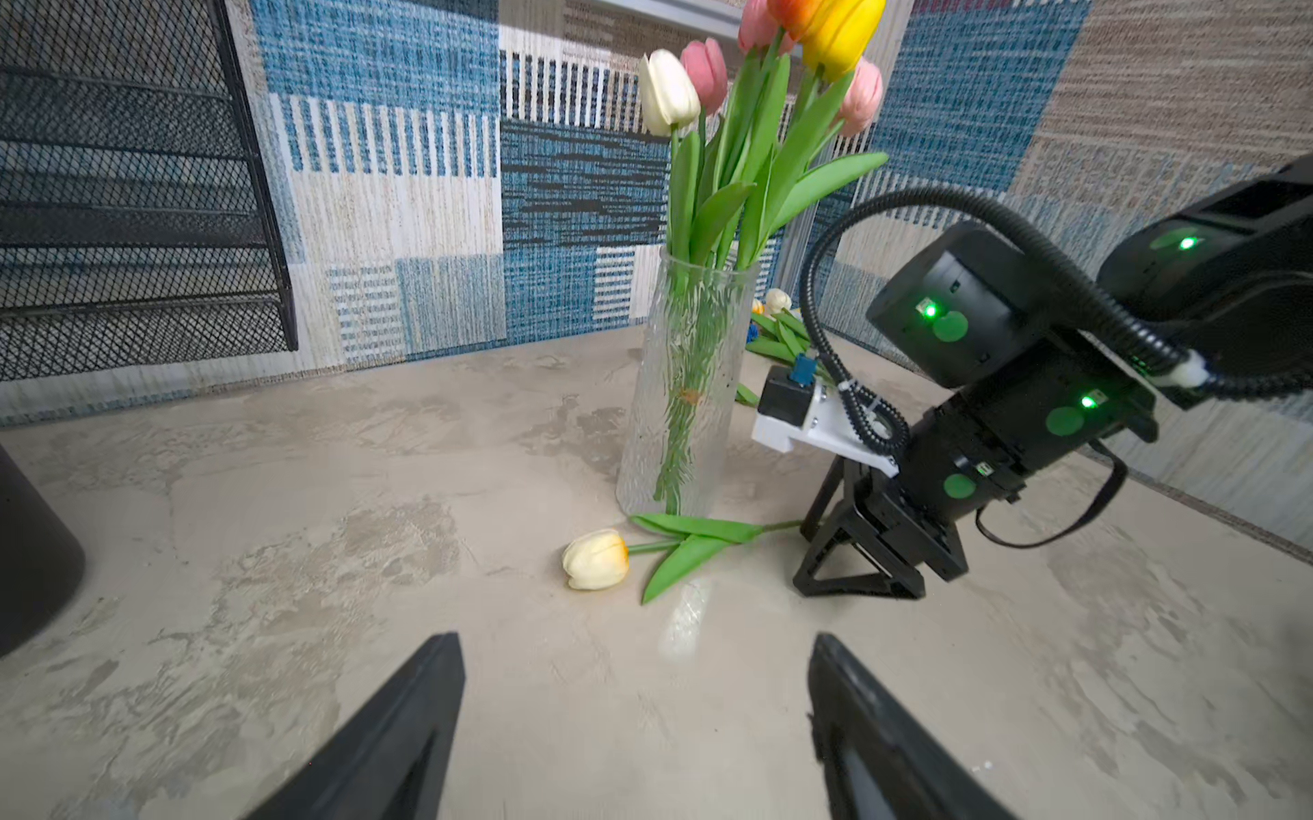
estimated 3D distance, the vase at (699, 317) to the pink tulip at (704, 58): 0.15 m
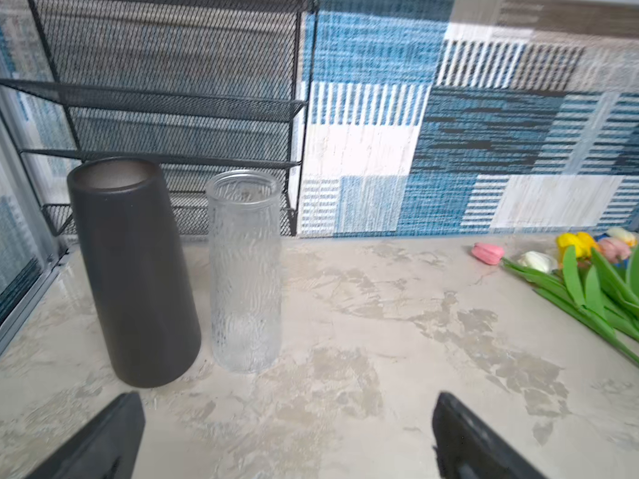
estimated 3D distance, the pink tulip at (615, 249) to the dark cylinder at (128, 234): 0.69 m
